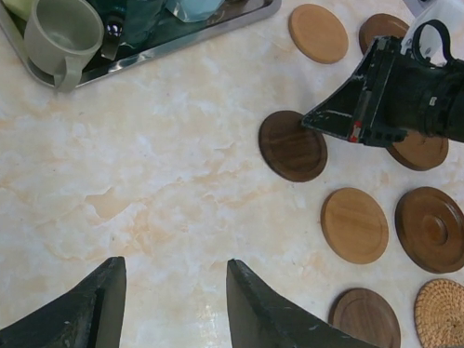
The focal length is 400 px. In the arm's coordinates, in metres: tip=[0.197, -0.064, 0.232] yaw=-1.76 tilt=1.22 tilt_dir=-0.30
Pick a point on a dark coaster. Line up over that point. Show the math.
Dark coaster: at (293, 148)
Spot straight below the gripper: (98, 319)
Gap right in the picture ≈ 0.211 m
Gap up in the picture ≈ 0.199 m
Picture right, in the arm's axes = (cos(yaw), sin(yaw)) = (cos(-1.76), sin(-1.76)) = (-0.188, -0.982)
Picture up, in the arm's axes = (-sin(yaw), cos(yaw)) = (0.982, -0.188)
Move = gap right × picture right + gap up × picture up = 0.211 × (-0.188, -0.982) + 0.199 × (0.982, -0.188) = (0.156, -0.245) m
Goal = tip + move = (0.197, -0.064) + (0.156, -0.245) = (0.353, -0.309) m
Length of the move = √(0.156² + (-0.245)²) = 0.290 m
Lined up to begin with (within 0.02 m)? 0.290 ≥ 0.02, so no
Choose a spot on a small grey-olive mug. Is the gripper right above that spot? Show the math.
Small grey-olive mug: at (63, 32)
Spot straight below the gripper: (98, 319)
Gap right in the picture ≈ -0.056 m
Gap up in the picture ≈ 0.263 m
Picture right, in the arm's axes = (cos(yaw), sin(yaw)) = (cos(-1.76), sin(-1.76)) = (-0.188, -0.982)
Picture up, in the arm's axes = (-sin(yaw), cos(yaw)) = (0.982, -0.188)
Move = gap right × picture right + gap up × picture up = -0.056 × (-0.188, -0.982) + 0.263 × (0.982, -0.188) = (0.269, 0.006) m
Goal = tip + move = (0.197, -0.064) + (0.269, 0.006) = (0.466, -0.058) m
Length of the move = √(0.269² + 0.006²) = 0.269 m
Lined up (within 0.02 m)? 0.269 ≥ 0.02, so no
